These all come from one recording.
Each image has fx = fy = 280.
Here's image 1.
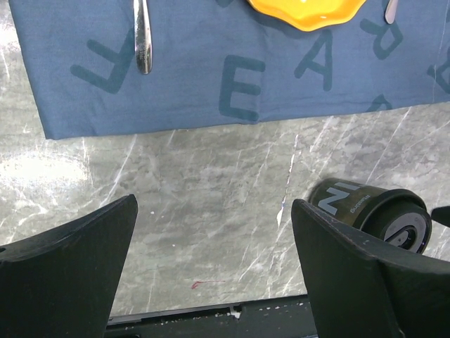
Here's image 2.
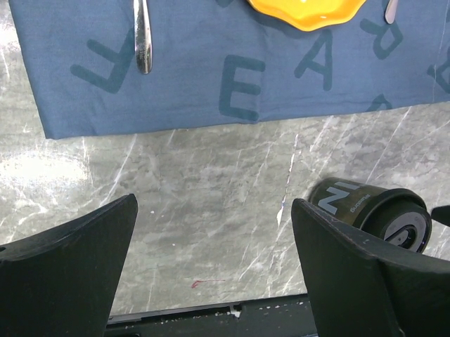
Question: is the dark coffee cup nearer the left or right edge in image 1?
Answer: right

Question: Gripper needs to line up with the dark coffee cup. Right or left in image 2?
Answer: right

